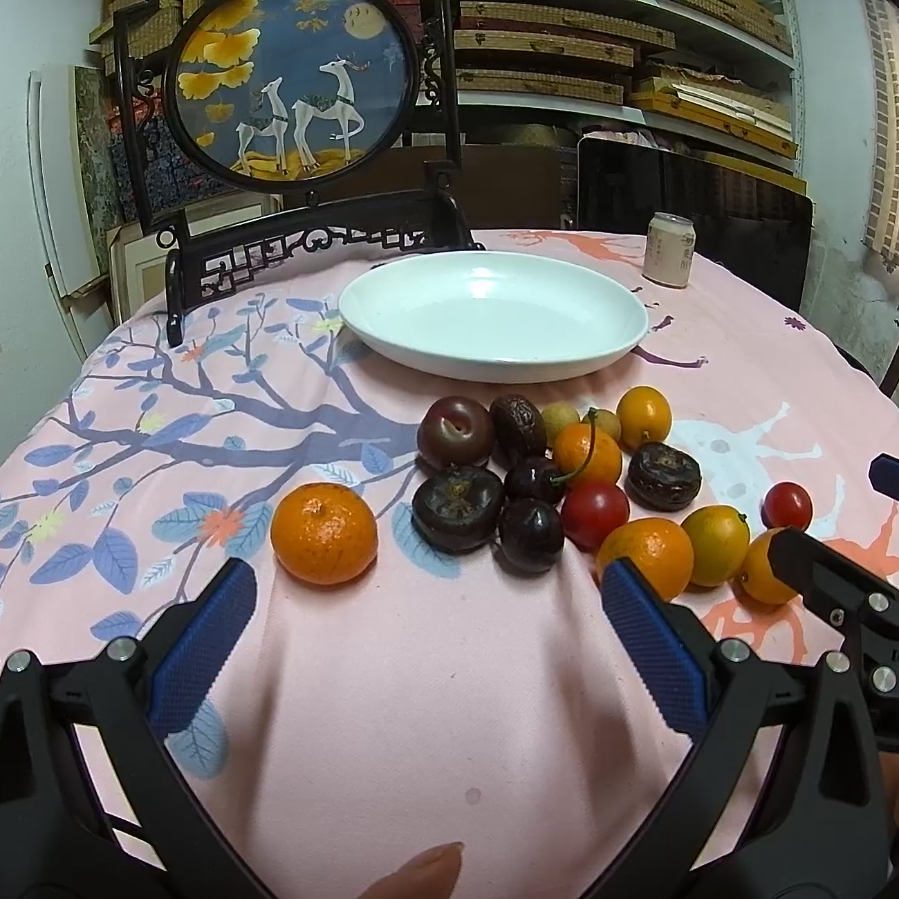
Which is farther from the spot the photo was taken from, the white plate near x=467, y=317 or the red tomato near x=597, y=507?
the white plate
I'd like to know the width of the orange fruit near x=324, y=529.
4.4 cm
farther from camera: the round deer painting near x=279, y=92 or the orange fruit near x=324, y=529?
the round deer painting
